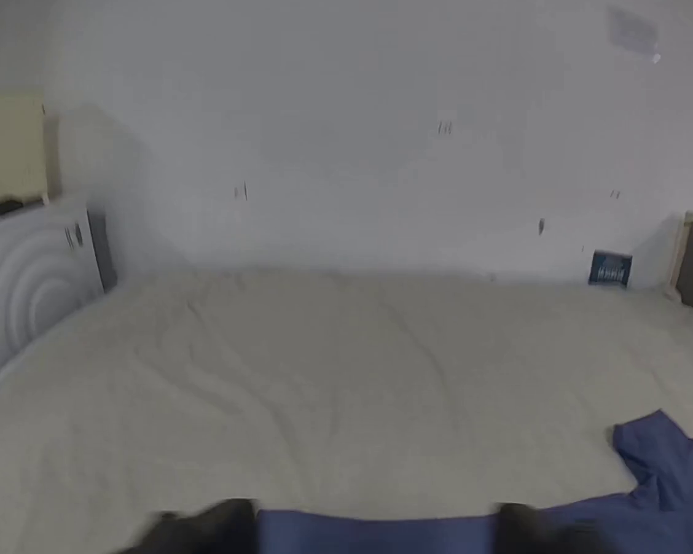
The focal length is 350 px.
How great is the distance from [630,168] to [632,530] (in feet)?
3.79

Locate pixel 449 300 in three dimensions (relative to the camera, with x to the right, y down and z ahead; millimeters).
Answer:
(250, 52, 828)

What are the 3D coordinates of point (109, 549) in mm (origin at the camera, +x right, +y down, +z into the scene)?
(-252, 253, 224)

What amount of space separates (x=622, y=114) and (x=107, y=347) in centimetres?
157.2

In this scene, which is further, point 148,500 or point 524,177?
point 524,177

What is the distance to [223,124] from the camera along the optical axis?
3.465 feet

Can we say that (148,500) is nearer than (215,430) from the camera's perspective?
Yes

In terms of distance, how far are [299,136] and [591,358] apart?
0.98 meters

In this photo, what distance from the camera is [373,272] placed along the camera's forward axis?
1135 millimetres

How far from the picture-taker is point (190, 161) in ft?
3.62

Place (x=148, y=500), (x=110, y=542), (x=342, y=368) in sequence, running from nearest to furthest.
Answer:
(x=110, y=542) → (x=148, y=500) → (x=342, y=368)

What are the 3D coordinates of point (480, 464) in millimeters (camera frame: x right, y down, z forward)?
(152, 210, 338)

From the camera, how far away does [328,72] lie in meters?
0.97

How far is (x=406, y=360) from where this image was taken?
562 millimetres

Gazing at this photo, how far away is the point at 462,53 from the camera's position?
0.90 m

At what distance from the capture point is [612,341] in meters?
0.61

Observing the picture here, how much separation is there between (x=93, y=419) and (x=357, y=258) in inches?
34.35

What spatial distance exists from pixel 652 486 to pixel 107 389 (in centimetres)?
81.1

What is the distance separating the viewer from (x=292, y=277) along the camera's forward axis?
3.280ft

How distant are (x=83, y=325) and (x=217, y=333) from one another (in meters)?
0.41

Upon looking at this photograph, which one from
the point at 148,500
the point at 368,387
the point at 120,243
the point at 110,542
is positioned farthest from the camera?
the point at 120,243

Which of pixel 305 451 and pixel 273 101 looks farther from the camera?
pixel 273 101

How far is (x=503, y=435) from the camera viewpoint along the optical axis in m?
0.38
